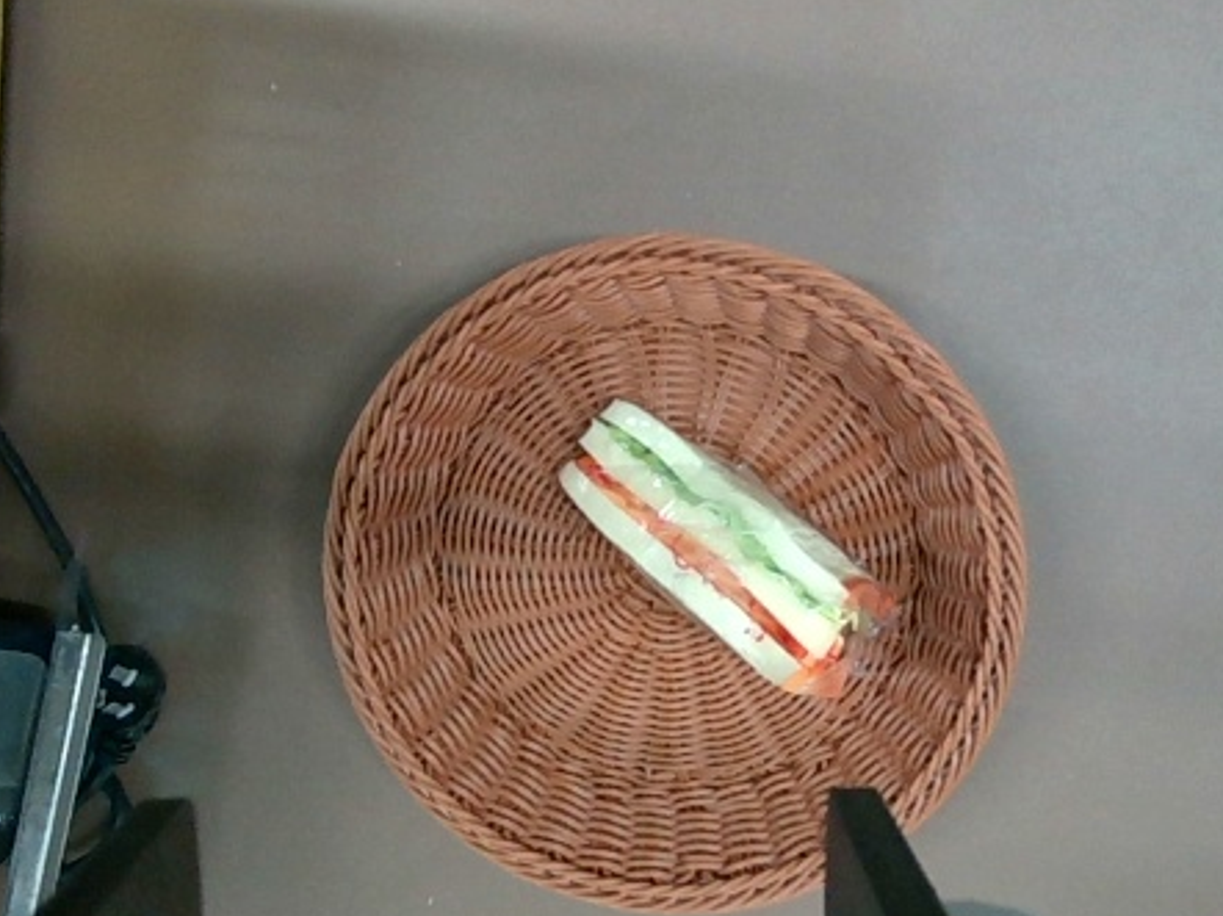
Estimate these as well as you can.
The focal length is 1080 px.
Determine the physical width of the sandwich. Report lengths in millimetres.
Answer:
53
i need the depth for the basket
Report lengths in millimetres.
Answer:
492
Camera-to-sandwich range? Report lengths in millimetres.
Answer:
393
